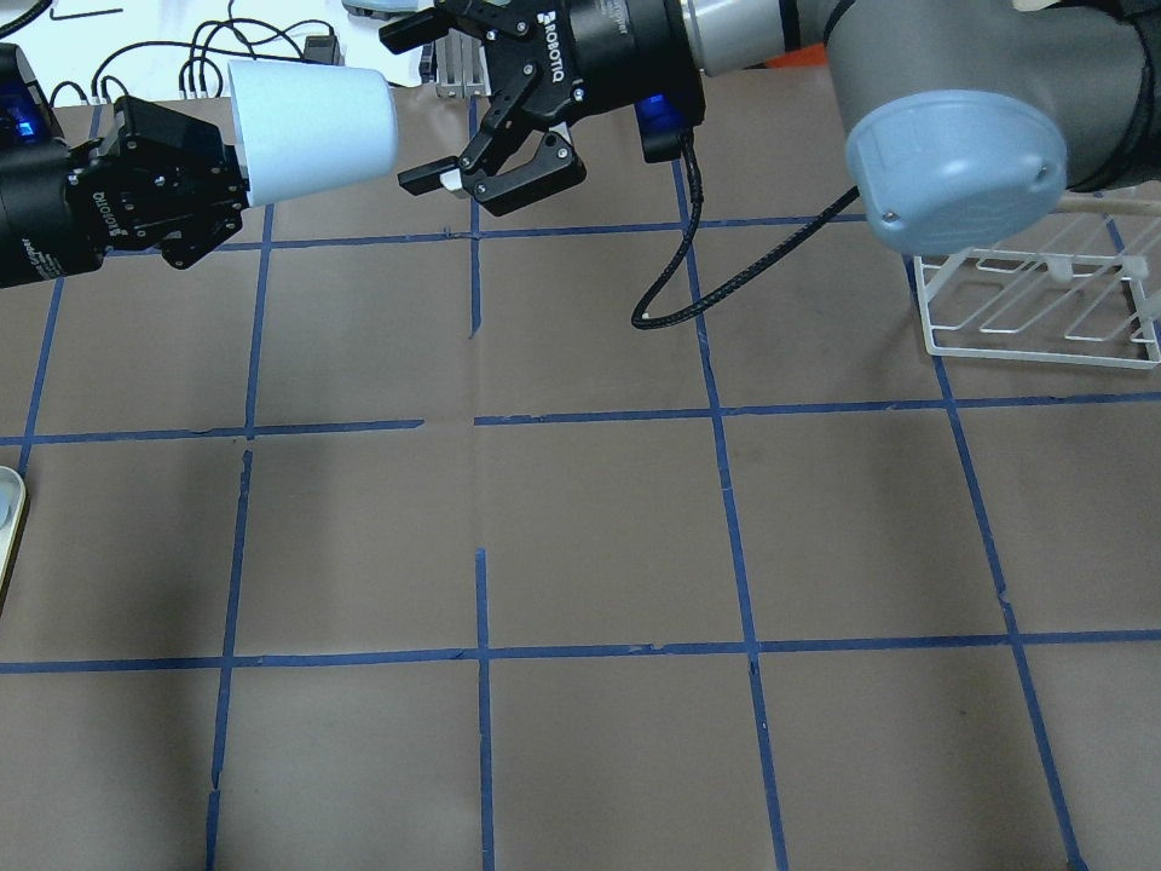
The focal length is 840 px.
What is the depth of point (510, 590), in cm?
80.6
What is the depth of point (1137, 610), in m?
0.771
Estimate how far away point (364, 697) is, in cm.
77.4
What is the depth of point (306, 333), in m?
0.941
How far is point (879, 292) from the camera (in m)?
0.921
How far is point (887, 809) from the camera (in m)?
0.717
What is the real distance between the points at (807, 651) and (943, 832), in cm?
17.5
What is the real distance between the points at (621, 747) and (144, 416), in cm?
58.7
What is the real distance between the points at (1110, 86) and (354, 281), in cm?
73.2
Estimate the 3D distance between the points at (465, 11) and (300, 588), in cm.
54.5
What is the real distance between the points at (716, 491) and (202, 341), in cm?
57.6
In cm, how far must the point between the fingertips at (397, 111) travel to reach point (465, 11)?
6.7
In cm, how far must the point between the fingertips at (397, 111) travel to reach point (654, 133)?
15.4
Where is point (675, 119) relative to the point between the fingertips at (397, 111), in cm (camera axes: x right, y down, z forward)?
16.6, 0.5, -0.1
